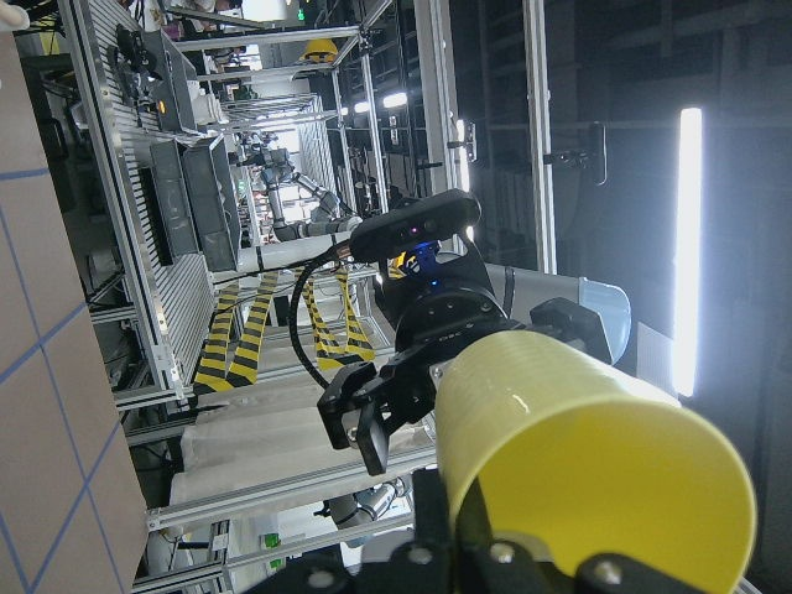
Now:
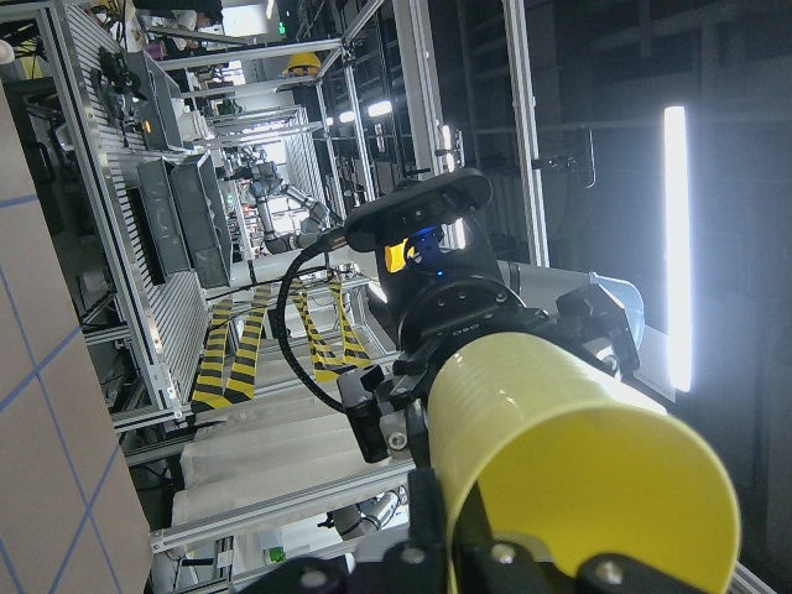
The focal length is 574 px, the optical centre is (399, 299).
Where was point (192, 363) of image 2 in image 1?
[196, 345]
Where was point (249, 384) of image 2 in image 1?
[252, 368]
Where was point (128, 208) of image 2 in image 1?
[139, 188]
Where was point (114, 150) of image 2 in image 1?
[127, 129]
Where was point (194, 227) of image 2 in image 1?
[204, 210]
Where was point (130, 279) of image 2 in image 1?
[138, 259]
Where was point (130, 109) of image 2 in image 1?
[145, 88]
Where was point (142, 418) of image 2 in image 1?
[145, 398]
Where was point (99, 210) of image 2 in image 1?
[110, 189]
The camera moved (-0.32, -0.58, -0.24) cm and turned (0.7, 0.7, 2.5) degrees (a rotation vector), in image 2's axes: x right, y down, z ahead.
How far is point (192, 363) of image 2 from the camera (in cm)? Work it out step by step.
In image 1: (196, 345)
Lens distortion: small
With the camera's turn undone = (196, 345) rotated by (-0.7, -0.7, -2.5) degrees = (190, 361)
Disparity in x = 190 - 192 = -2 px, too small to triangulate
Depth ≈ 209.3 cm
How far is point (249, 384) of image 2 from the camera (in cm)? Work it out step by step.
In image 1: (252, 368)
Lens distortion: small
With the camera's turn undone = (252, 368) rotated by (-0.7, -0.7, -2.5) degrees = (248, 382)
Disparity in y = 382 - 384 = -2 px, too small to triangulate
Depth ≈ 188.8 cm
